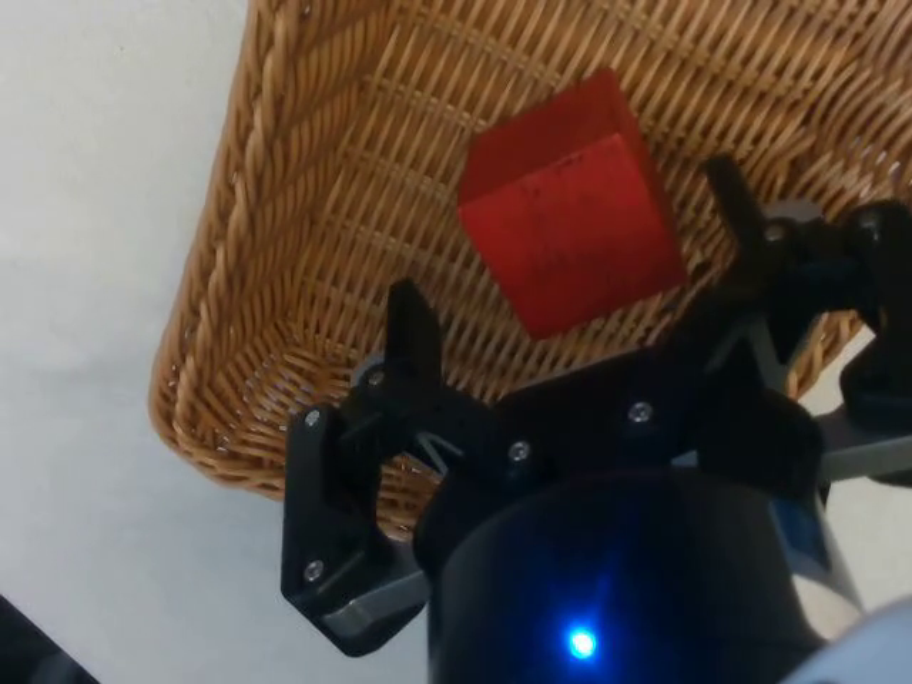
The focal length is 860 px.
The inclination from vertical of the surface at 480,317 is 87 degrees.
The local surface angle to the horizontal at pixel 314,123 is 71 degrees.
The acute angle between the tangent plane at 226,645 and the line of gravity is 90 degrees.
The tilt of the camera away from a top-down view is 37 degrees.
